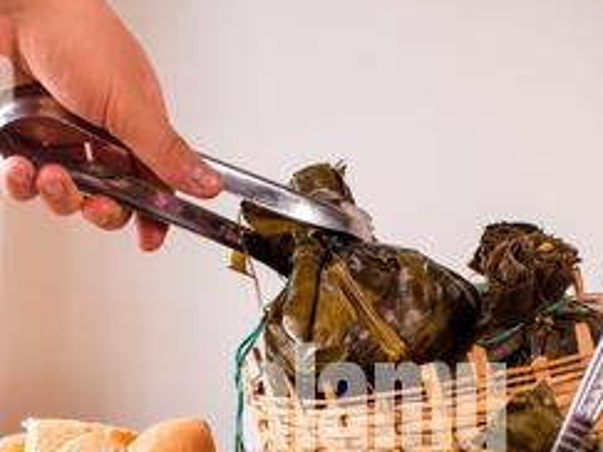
What's your best estimate of how long the tamal wrapped in leaves @ (356, 294) is in m?

0.16 metres

